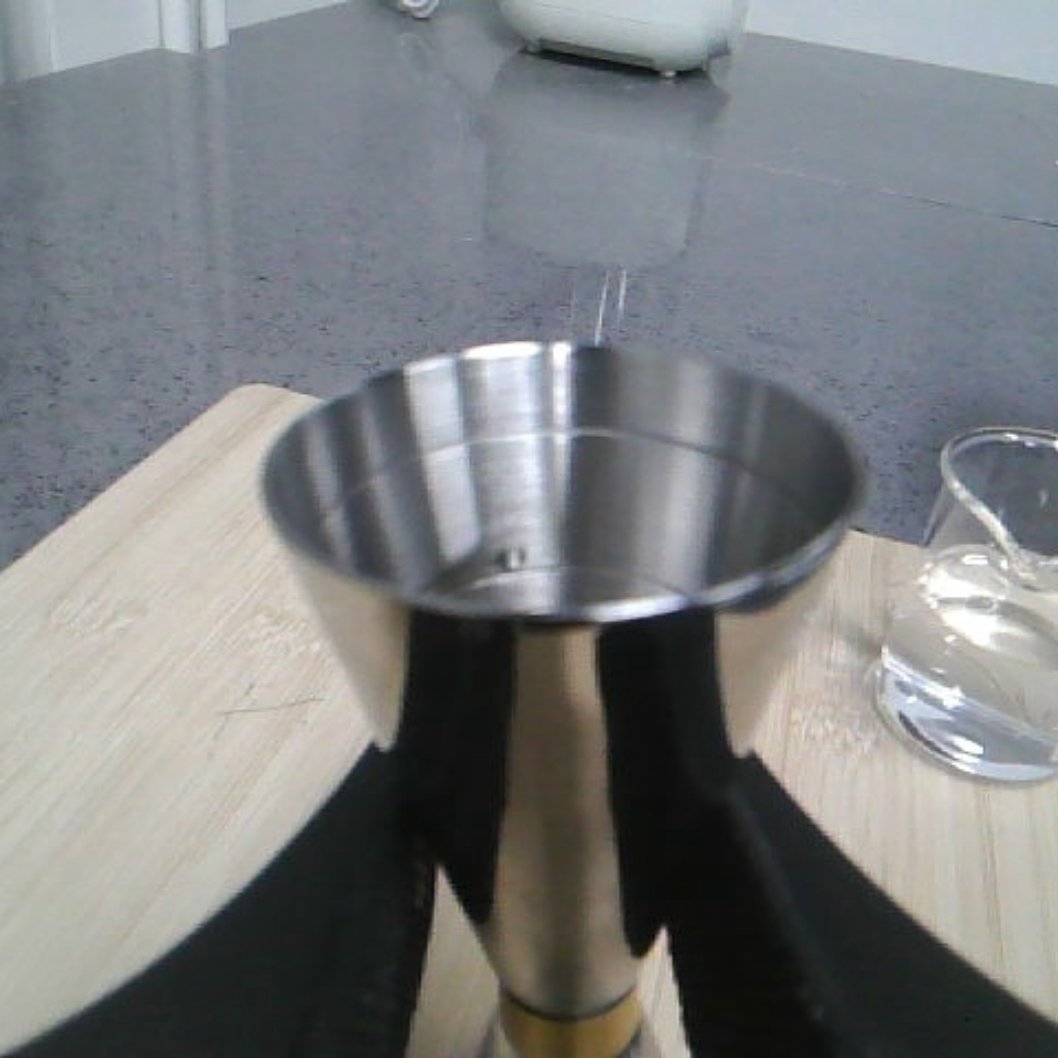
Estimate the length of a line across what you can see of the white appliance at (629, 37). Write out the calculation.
Actual span ≈ 18.4 cm
Edge pixels: (523, 37), (737, 37)
Span in the image = 737 - 523 = 214 px
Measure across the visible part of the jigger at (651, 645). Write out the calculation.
Actual span ≈ 3.5 cm
Edge pixels: (397, 760), (819, 570)
Span in the image = sqrt((819 - 397)^2 + (760 - 570)^2) = 463 px
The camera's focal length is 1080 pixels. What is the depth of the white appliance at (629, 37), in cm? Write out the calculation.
Distance = focal length * actual span / span in the image = 1080 * 18.4 / 214 = 92.9 cm
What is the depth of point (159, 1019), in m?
0.063
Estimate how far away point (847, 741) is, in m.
0.235
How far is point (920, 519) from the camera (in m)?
0.356
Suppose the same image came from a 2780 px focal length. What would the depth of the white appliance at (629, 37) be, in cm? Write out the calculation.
Distance = focal length * actual span / span in the image = 2780 * 18.4 / 214 = 239.0 cm
